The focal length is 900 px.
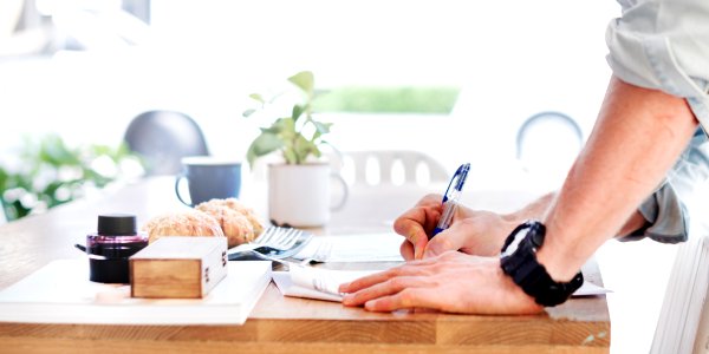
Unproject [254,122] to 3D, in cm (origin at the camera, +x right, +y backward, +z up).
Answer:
(-20, -176, 11)

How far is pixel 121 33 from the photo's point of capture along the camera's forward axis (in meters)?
6.53

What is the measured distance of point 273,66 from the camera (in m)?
8.28

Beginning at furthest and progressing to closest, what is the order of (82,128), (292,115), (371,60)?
(371,60) → (82,128) → (292,115)

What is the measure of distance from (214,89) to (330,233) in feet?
19.0

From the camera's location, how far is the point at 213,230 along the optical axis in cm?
118

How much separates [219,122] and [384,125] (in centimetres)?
229

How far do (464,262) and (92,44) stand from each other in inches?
230

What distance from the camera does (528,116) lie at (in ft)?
21.5

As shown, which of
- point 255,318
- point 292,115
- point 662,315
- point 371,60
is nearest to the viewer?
point 255,318

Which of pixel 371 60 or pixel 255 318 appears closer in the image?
pixel 255 318

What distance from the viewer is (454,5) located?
9.59 m

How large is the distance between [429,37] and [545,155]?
11.8ft

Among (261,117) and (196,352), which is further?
(261,117)

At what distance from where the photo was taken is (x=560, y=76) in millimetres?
7008

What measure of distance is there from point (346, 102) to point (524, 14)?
14.4 feet

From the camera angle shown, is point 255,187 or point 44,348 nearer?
point 44,348

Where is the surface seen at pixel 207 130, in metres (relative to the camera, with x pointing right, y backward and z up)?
(-1.04, -6.31, 0.33)

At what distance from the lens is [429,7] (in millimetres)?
9906

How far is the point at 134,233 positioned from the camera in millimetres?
1005

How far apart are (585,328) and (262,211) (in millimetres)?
1098

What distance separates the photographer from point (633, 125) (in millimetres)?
881

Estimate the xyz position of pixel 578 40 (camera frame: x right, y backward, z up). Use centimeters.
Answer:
(178, -710, 108)
